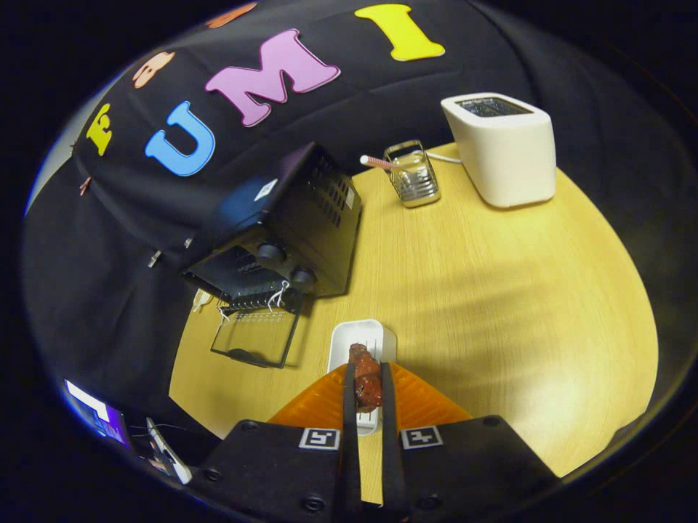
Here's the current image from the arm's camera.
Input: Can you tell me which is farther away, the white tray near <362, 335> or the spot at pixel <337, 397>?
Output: the white tray near <362, 335>
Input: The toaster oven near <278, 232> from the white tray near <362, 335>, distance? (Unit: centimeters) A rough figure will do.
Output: about 17 cm
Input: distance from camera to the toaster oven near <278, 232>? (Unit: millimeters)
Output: about 268 mm
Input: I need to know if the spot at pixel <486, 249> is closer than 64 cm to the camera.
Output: yes
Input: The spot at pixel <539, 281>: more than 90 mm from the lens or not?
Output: yes
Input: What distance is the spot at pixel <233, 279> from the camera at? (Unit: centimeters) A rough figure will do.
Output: about 53 cm
